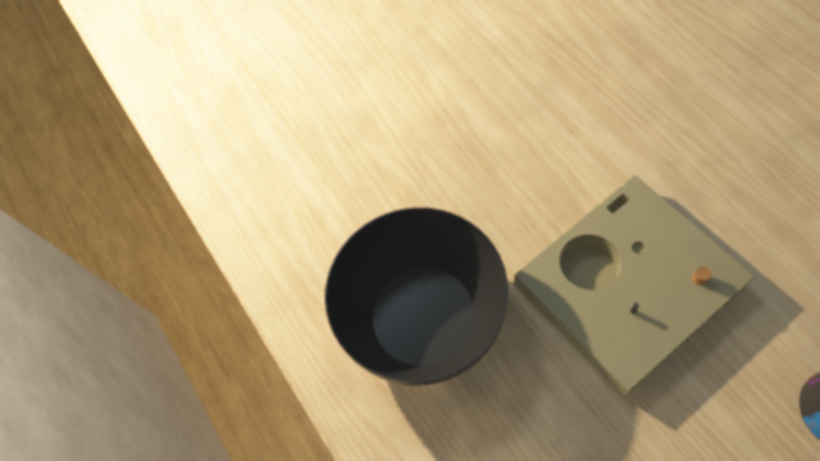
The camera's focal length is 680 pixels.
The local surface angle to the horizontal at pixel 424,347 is 0 deg.
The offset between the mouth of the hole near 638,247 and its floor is 4 mm.
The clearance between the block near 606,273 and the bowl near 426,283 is 17 mm.
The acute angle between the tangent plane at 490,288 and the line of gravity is 29 deg.
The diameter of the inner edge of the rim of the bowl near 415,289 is 120 mm.
